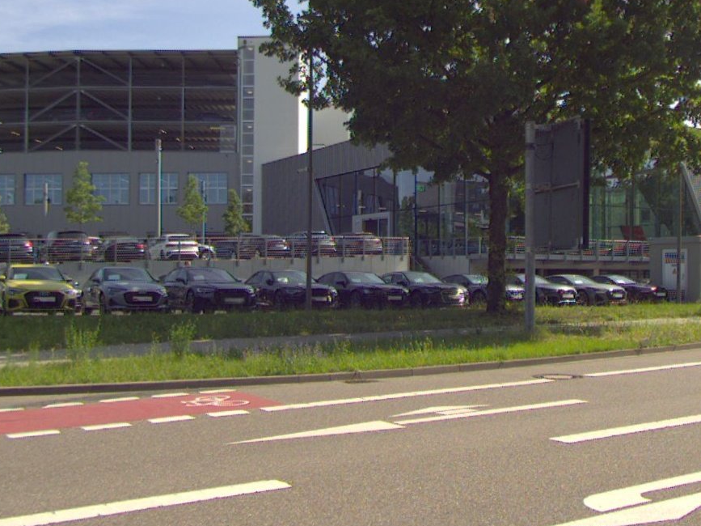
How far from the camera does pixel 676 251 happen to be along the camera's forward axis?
33484 mm

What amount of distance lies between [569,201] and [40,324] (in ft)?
38.0

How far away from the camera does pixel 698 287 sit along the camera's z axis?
32.8 metres

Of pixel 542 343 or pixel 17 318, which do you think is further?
pixel 17 318

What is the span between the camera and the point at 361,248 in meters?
43.2

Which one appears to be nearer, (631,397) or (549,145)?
(631,397)

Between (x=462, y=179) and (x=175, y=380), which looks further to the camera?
(x=462, y=179)

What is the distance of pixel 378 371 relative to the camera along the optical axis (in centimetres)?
1267

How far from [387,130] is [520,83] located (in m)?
4.52

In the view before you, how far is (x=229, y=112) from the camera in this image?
258ft

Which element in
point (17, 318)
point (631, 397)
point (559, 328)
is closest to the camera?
point (631, 397)

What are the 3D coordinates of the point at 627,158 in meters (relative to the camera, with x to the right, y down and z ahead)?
(9.03, -3.30, 26.07)

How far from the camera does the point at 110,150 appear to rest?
261ft

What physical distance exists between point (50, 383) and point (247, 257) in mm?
28655

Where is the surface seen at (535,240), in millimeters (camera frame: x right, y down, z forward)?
(4139, -477, 17811)

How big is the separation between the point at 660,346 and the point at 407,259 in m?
34.6

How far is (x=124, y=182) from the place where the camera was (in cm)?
7939

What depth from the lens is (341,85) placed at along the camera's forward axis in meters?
18.5

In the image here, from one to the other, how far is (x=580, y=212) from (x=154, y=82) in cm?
6895

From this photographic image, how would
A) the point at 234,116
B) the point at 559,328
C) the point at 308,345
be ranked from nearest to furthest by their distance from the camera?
1. the point at 308,345
2. the point at 559,328
3. the point at 234,116

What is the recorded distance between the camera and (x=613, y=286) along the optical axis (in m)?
30.8

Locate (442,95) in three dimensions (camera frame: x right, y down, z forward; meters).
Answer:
(2.21, -3.86, 19.13)

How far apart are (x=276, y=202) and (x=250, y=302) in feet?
176
